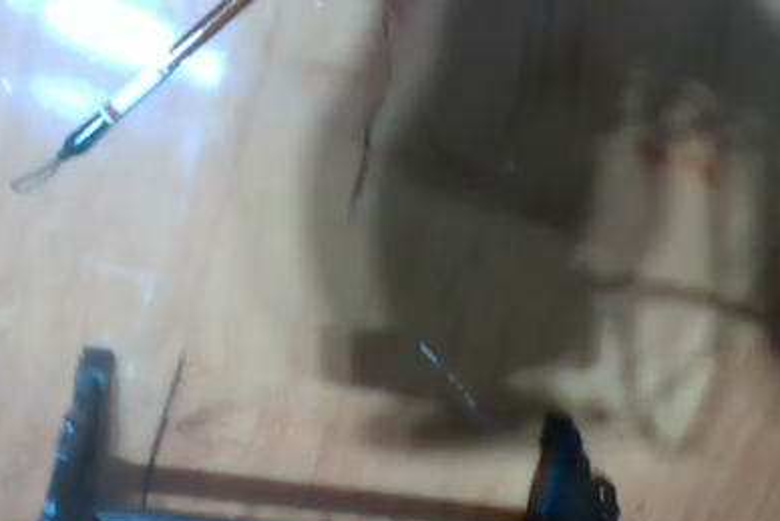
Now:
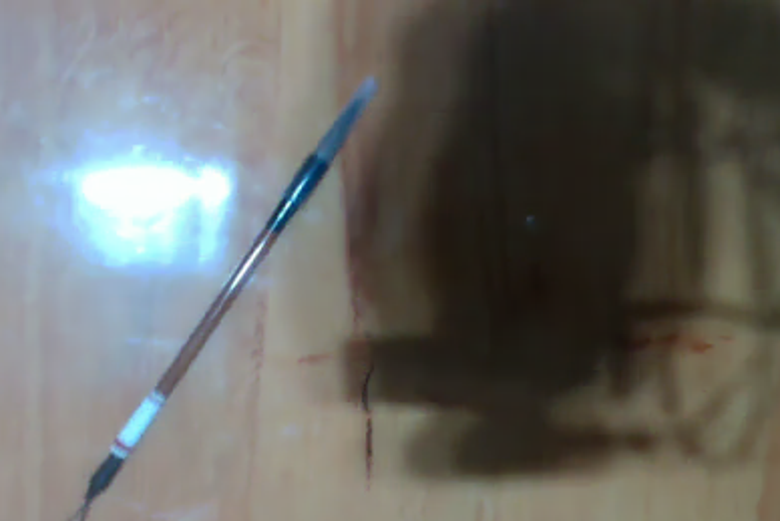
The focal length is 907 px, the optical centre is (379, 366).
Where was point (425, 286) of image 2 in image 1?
[460, 28]
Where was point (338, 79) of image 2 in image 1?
out of view
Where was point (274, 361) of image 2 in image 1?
[284, 63]
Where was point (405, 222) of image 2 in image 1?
out of view
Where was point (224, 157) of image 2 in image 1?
out of view
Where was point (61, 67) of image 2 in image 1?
out of view
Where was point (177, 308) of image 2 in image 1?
out of view
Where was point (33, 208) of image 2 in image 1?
out of view
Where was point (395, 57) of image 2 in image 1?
out of view
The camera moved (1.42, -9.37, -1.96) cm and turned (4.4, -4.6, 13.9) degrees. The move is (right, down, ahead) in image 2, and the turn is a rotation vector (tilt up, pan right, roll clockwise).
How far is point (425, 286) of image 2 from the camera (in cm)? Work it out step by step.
In image 1: (460, 28)
Lens distortion: small
Without the rotation = (460, 28) rotated by (-4.4, 4.6, -13.9) degrees = (456, 85)
Disparity in y = 85 − 286 = -201 px
Pixels from centre = 85 − 366 = -281 px
Depth = (focal length × move down − pixels from centre × move ahead) / disparity = (907 × (-9.37) − (-281) × (-1.96)) / (-201) = (-8498.59 − 550.76) / (-201) = -9049.35 / (-201) = 45.0 cm
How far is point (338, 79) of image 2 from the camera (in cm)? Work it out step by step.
In image 1: out of view, so can't triangulate
Depth ≈ 42.9 cm
